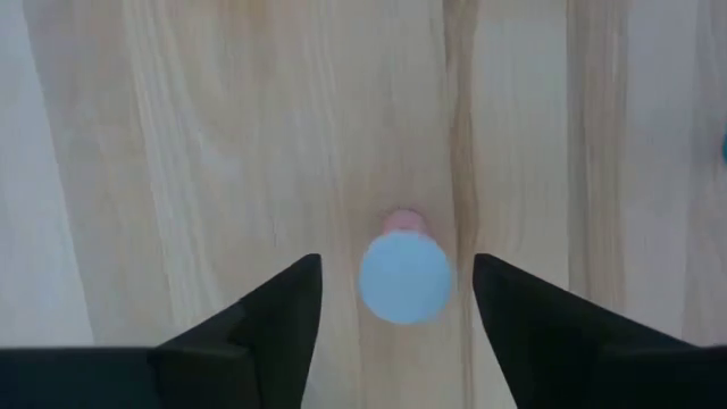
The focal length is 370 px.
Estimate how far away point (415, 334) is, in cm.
16.5
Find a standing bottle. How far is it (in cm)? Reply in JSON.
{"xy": [406, 276], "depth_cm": 9.9}
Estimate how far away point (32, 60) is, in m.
0.167
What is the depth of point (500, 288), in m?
0.089
